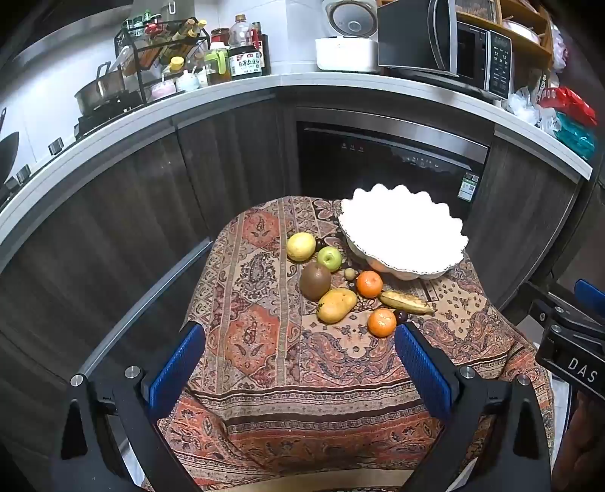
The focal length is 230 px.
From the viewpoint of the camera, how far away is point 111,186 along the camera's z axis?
32.2 centimetres

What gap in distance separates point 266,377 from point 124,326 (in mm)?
408

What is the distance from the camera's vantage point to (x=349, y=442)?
0.757ft

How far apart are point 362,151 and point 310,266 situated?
44.5 centimetres

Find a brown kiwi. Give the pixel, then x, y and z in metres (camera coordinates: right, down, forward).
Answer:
(315, 281), at (0.026, 0.039, 0.370)

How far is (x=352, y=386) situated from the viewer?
28.8 centimetres

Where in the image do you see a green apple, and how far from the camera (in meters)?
(329, 259), 0.424 meters

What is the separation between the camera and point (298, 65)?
687 millimetres

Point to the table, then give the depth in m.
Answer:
(265, 341), 0.350 m

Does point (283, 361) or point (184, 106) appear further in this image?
point (184, 106)

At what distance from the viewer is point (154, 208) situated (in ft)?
1.423

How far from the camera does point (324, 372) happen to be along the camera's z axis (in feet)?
1.011

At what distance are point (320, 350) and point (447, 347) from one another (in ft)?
0.712

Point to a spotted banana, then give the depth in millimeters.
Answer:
(406, 303), 358 millimeters

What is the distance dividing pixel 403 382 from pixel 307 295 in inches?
8.34

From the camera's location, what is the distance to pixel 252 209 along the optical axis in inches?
23.97

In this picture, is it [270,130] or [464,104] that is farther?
[270,130]

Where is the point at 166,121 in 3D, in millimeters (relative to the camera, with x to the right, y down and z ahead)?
(-280, -285, 370)

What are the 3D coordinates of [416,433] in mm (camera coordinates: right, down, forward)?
(162, 245, 222)

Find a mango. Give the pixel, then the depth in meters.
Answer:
(335,305), 0.356 meters

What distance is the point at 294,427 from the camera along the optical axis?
25.1 centimetres

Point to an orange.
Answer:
(370, 284)
